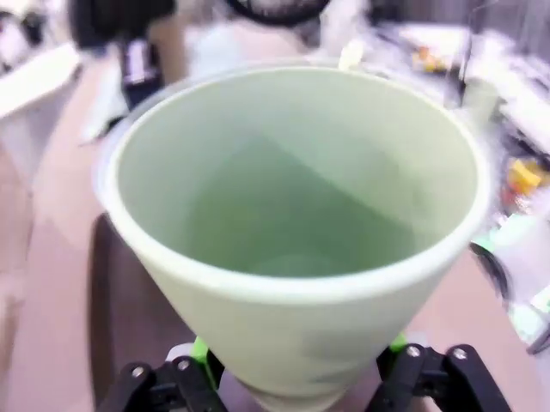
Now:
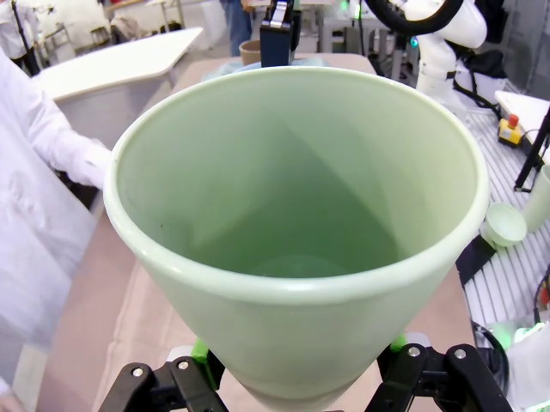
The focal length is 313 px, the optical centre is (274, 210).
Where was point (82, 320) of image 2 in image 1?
[31, 355]
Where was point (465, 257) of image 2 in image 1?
hidden
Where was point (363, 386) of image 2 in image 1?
hidden
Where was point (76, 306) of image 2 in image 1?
[21, 342]
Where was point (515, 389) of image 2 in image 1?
[516, 285]
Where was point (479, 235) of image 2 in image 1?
hidden
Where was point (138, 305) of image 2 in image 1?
[85, 316]
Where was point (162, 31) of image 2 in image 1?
hidden
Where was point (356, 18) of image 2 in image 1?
out of view
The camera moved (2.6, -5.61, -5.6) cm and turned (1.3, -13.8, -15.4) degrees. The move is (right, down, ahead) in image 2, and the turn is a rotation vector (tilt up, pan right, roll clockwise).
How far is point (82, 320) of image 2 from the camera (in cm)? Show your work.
In image 1: (31, 355)
Lens distortion: too large to triangulate
Estimated depth ≈ 38.1 cm
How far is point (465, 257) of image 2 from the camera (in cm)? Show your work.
In image 1: hidden, so can't triangulate
Estimated depth ≈ 55.8 cm
